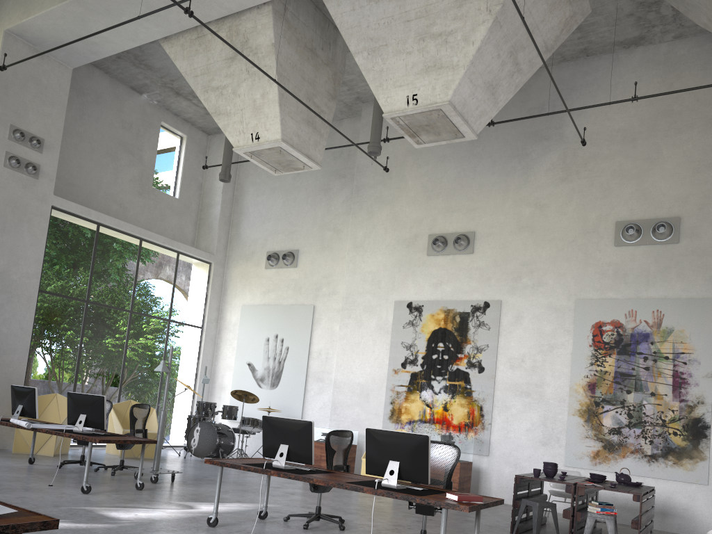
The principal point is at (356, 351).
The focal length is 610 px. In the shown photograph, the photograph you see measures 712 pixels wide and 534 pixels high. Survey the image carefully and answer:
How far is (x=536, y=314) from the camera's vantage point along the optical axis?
11.5 metres

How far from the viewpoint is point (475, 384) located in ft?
39.1

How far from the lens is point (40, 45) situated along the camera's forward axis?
1185cm

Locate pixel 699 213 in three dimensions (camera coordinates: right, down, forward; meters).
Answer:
(5.80, -2.34, 10.30)

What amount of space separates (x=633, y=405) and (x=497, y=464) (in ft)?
8.66

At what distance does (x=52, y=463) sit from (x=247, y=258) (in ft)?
24.9

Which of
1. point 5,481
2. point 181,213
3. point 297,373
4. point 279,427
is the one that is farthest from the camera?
point 181,213

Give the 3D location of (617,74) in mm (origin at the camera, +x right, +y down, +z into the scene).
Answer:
(4856, -5154, 11328)

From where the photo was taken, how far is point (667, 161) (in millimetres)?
10667

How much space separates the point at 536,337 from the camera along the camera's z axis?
37.6 feet

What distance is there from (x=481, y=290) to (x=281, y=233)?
5960 mm

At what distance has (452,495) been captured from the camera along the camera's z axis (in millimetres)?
5544

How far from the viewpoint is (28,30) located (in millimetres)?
11370

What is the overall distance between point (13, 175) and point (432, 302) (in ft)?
27.9

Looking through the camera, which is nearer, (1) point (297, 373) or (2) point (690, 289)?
(2) point (690, 289)

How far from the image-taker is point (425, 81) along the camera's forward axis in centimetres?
891

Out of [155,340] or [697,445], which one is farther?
[155,340]

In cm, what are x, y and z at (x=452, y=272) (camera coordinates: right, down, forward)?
(199, -164, 1253)

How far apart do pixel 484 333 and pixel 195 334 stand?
27.5 m

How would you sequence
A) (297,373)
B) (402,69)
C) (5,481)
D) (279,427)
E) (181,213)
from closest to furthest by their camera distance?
1. (279,427)
2. (5,481)
3. (402,69)
4. (297,373)
5. (181,213)

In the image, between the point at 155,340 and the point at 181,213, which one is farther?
the point at 155,340

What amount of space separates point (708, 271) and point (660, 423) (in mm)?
2643

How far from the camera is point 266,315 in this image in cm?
1553
